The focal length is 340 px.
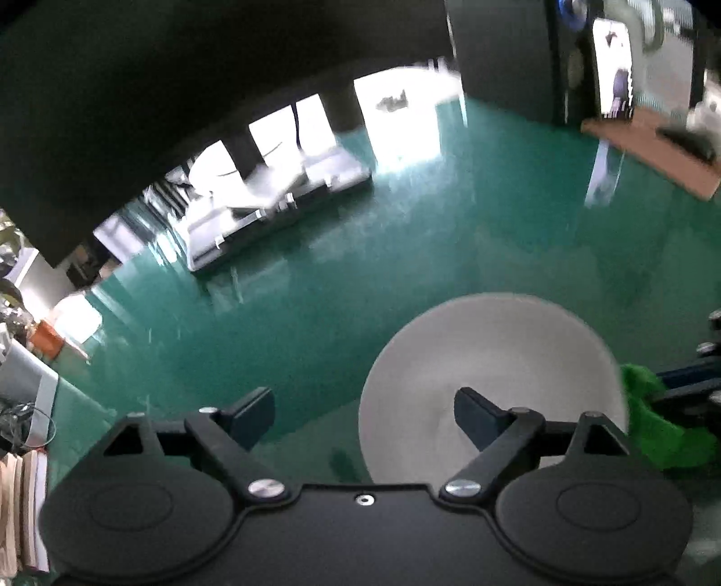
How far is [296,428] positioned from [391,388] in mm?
83

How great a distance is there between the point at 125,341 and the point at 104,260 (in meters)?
1.493

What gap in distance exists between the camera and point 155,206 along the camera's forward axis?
5.451 ft

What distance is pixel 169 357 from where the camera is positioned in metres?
0.262

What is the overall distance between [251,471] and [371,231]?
0.808ft

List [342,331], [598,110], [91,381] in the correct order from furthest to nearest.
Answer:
[598,110], [91,381], [342,331]

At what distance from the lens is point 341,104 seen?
1.741 feet

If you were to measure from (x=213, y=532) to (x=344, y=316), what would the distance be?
19.5cm

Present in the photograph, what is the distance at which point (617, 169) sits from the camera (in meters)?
0.264

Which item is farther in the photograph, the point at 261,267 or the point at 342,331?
the point at 261,267

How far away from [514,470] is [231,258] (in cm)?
32.0

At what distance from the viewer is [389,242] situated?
0.890 ft

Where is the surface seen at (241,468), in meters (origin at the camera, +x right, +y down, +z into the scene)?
(-0.028, 0.035, 0.066)

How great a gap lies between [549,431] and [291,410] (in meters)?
0.157

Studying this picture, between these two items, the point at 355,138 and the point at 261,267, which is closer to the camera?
the point at 261,267

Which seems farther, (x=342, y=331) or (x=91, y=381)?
(x=91, y=381)

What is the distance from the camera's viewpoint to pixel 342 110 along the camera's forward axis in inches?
21.25

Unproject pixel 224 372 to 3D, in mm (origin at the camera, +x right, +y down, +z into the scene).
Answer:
(-107, 45, 234)

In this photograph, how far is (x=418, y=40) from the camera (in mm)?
269

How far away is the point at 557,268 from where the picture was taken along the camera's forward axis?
0.696ft

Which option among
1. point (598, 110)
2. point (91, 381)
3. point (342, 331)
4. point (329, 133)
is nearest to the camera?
point (342, 331)

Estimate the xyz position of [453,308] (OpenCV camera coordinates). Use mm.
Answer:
(39, -2, 148)

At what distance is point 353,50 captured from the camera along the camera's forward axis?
10.22 inches
